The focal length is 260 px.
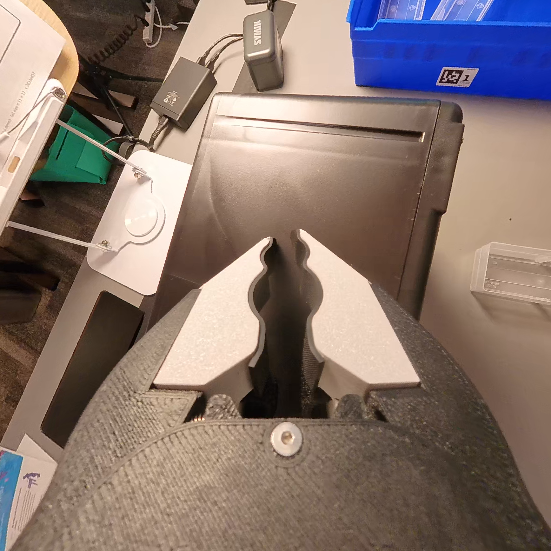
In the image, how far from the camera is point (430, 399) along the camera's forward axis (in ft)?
0.198

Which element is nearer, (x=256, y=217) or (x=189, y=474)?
(x=189, y=474)

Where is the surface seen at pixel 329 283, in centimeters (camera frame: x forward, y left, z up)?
(9.6, -2.1, -0.3)

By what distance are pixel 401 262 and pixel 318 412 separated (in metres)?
0.090

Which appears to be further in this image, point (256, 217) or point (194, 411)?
point (256, 217)

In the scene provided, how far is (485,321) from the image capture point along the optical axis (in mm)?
302

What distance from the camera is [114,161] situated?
1575mm

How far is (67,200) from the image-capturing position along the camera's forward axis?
166.8cm

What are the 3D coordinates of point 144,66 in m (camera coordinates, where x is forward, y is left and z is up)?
(1.625, 0.827, 1.339)

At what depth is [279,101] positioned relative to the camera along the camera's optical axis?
6.67 inches

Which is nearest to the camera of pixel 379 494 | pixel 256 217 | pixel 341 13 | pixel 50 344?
pixel 379 494

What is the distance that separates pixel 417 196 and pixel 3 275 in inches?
89.11

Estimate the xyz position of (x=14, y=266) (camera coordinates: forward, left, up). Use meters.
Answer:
(1.623, 1.571, 0.064)

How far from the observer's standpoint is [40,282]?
165.3 cm

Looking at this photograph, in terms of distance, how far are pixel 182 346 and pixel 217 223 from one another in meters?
0.113

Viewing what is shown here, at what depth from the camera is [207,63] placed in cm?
42.8

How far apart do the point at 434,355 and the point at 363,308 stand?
0.078ft

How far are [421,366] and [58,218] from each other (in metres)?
2.168

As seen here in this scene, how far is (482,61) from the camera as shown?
276 millimetres

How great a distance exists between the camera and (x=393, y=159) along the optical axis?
0.142 m

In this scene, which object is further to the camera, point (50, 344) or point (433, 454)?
point (50, 344)

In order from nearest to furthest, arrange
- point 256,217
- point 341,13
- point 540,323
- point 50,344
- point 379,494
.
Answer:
point 379,494, point 256,217, point 540,323, point 341,13, point 50,344

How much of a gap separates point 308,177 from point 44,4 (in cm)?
36.6
